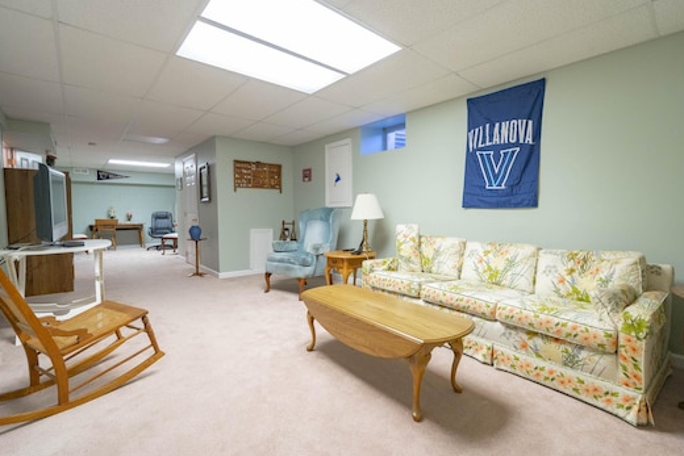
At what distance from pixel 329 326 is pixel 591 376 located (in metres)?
1.49

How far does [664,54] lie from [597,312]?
5.76 feet

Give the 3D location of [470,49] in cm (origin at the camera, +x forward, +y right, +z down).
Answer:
(214, 92, -126)

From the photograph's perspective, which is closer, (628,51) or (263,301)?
(628,51)

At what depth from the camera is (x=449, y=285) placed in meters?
2.43

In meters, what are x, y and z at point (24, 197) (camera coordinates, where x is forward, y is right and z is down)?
(3.65, -3.43, -0.33)

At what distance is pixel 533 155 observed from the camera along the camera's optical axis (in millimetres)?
2527

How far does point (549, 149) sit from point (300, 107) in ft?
8.13

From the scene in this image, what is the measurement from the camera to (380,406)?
164 cm

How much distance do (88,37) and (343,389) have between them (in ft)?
8.97

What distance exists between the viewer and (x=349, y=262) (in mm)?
3570

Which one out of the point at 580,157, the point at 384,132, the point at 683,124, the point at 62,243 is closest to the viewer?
the point at 683,124

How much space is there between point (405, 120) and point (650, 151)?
89.7 inches

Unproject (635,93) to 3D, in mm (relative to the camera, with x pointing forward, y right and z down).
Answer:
(2012, 2036, -927)

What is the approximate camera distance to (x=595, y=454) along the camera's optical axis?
4.17 ft

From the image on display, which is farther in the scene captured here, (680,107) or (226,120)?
(226,120)

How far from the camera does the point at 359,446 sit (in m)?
1.37

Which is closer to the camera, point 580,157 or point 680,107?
point 680,107

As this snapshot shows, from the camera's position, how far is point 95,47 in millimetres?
2258

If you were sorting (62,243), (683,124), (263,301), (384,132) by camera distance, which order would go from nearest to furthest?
1. (683,124)
2. (62,243)
3. (263,301)
4. (384,132)

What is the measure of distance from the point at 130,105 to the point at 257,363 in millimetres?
3087

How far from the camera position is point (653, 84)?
1.94 m

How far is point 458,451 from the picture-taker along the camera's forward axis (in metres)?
1.32
